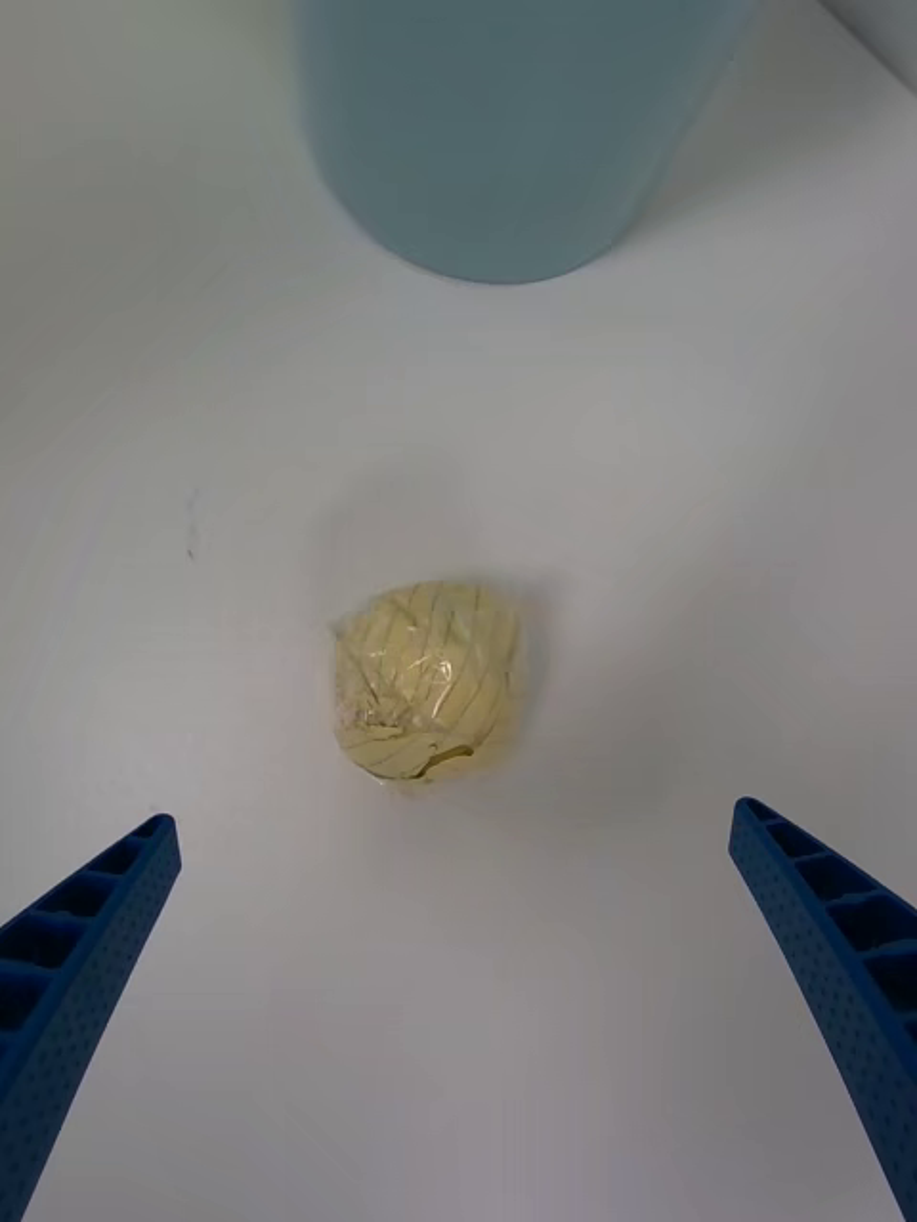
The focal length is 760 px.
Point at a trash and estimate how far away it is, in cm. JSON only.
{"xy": [428, 680], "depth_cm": 22.3}
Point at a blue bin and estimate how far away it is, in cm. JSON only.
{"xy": [507, 132], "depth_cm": 21.2}
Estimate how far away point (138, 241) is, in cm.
28.5
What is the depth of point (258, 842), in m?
0.269
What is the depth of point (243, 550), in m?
0.278
